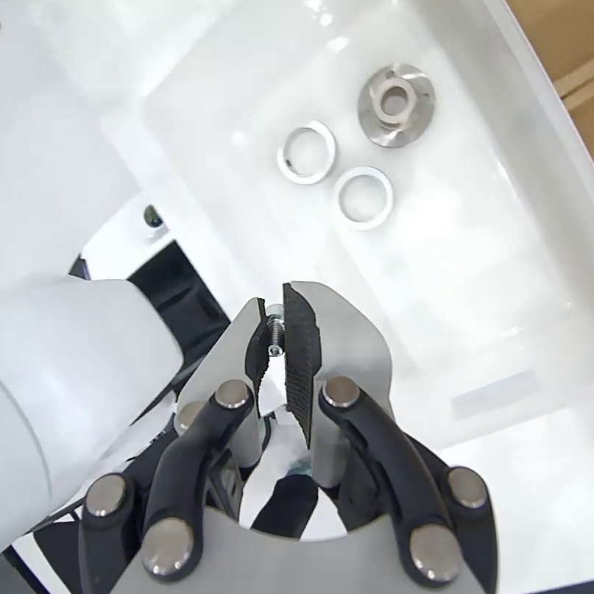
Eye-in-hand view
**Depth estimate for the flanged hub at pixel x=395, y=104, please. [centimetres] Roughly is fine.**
Approximately 25cm.

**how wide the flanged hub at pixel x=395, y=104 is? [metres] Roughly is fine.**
The flanged hub at pixel x=395, y=104: about 0.06m.

